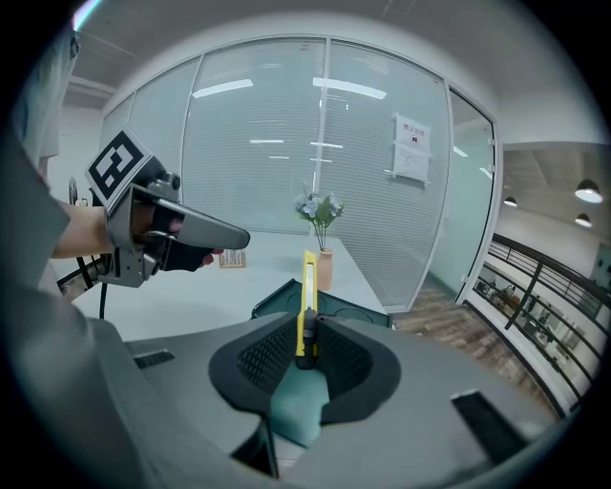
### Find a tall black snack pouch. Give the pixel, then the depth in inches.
Not in frame.

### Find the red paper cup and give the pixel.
Not in frame.

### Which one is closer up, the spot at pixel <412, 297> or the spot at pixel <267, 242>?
The spot at pixel <267, 242>.

